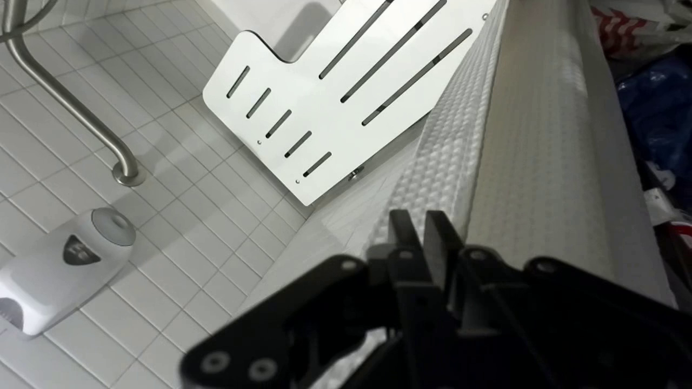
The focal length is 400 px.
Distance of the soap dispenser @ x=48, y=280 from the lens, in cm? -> 75.1 cm
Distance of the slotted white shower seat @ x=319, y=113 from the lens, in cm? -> 118.5 cm
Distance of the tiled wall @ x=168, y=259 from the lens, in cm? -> 103.4 cm
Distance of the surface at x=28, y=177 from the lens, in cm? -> 91.9 cm
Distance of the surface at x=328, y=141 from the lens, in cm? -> 123.0 cm
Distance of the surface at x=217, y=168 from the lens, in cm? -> 128.8 cm
